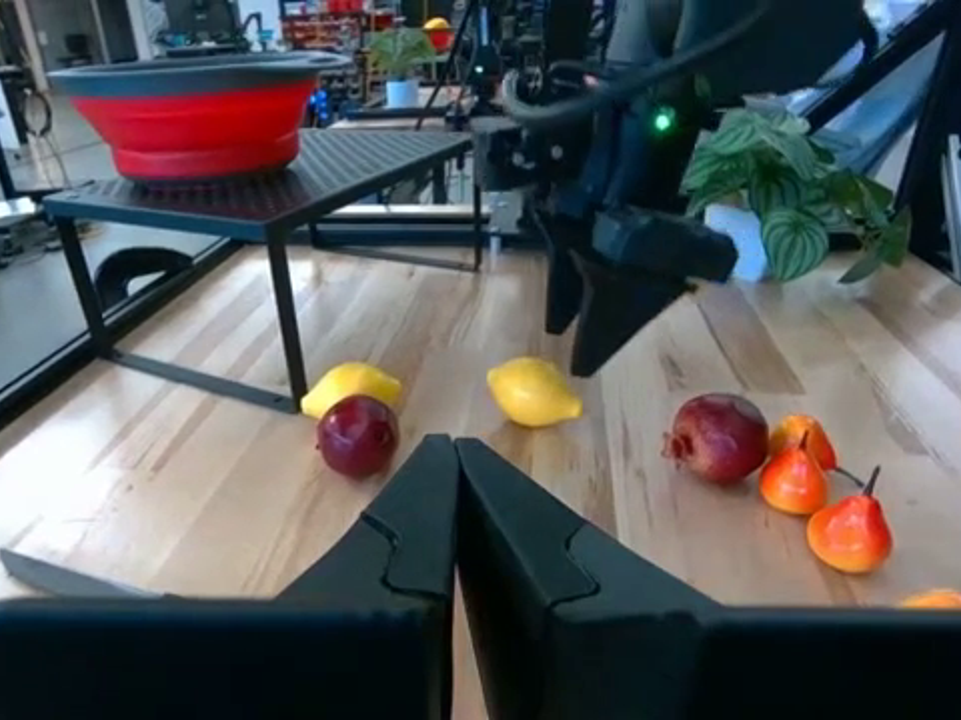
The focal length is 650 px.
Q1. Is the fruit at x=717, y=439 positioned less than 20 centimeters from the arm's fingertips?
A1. No

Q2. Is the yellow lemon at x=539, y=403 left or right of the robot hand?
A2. Right

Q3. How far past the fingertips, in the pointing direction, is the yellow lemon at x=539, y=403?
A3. 27.9 centimeters

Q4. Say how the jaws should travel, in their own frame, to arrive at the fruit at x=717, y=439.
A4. Right 16.2 centimeters, then down 10.0 centimeters, then forward 21.6 centimeters

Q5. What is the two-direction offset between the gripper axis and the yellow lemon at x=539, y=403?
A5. Right 8.0 centimeters, then down 10.6 centimeters

